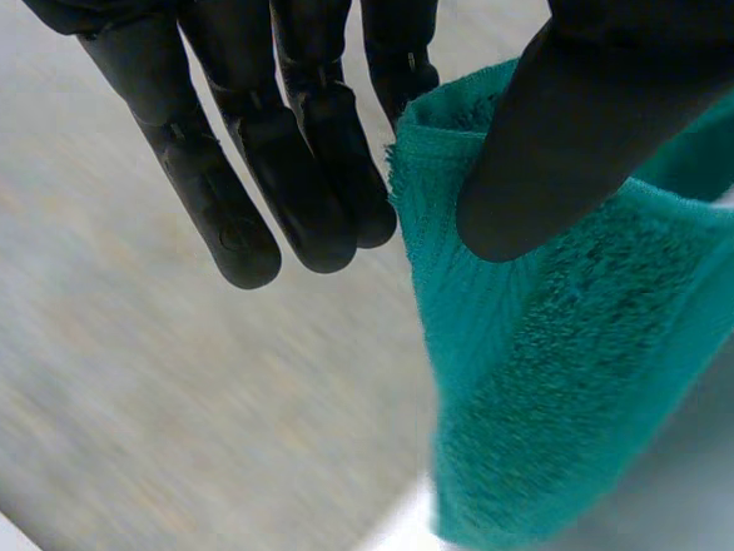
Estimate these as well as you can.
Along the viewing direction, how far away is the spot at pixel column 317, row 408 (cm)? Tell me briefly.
Somewhere near 57.4 cm.
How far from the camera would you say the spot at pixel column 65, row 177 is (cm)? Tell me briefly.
About 55.5 cm from the camera.
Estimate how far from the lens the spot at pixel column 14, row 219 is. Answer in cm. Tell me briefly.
Approximately 54.5 cm.
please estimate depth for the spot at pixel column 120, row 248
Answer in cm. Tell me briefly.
Maybe 55.7 cm.
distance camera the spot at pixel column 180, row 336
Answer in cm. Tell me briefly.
The spot at pixel column 180, row 336 sits about 55.9 cm away.
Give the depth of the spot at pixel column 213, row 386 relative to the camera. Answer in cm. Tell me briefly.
Roughly 56.0 cm.
